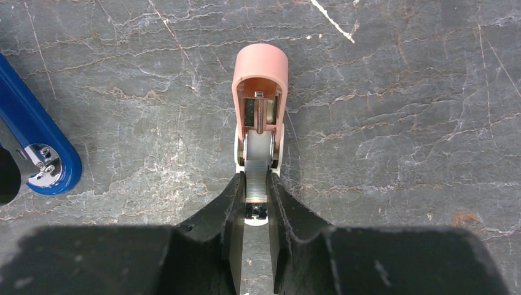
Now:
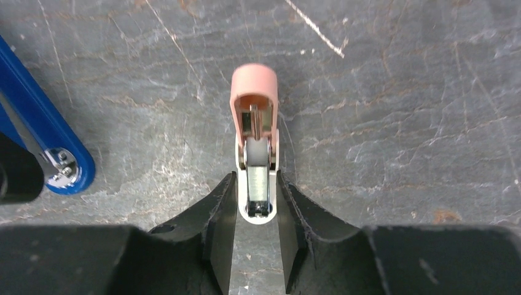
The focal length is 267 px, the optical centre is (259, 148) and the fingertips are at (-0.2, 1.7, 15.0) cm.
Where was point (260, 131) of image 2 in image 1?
[264, 124]
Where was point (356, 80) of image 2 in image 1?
[367, 68]
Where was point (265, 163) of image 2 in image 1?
[267, 160]
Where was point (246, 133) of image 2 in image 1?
[247, 125]
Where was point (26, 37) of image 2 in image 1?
[3, 21]
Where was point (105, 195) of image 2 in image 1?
[93, 195]
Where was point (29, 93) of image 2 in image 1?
[7, 83]
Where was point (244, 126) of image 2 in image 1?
[246, 117]
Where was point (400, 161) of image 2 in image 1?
[416, 158]
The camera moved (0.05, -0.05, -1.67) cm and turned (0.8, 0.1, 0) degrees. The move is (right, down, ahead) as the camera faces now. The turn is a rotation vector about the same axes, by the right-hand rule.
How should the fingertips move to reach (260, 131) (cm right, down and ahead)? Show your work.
Match in image 1: (264, 124)
Lens distortion: small
With the camera's turn undone = (264, 124) rotated by (-0.8, -0.1, 0) degrees = (264, 128)
Shift in x = 264 − 260 = 4 px, too small to triangulate
Depth ≈ 13.7 cm
Right of the camera = (x − centre x) × depth / focal length = (260 − 259) × 13.7 / 267 = 0.1 cm
Down from the camera = (y − centre y) × depth / focal length = (131 − 148) × 13.7 / 267 = -0.9 cm
Offset = (right, down, depth) − fingertips = (0.1, -0.9, 13.7) − (-0.2, 1.7, 15.0) = (0.3, -2.6, -1.3) cm
Between the fingers? no
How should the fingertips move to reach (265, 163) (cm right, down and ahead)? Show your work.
Match in image 1: (267, 160)
Lens distortion: small
With the camera's turn undone = (267, 160) rotated by (-0.8, -0.1, 0) degrees = (267, 164)
Shift in x = 267 − 265 = 2 px, too small to triangulate
Depth ≈ 15.2 cm
Right of the camera = (x − centre x) × depth / focal length = (265 − 259) × 15.2 / 267 = 0.3 cm
Down from the camera = (y − centre y) × depth / focal length = (163 − 148) × 15.2 / 267 = 0.9 cm
Offset = (right, down, depth) − fingertips = (0.3, 0.9, 15.2) − (-0.2, 1.7, 15.0) = (0.5, -0.8, 0.2) cm
Between the fingers? maybe
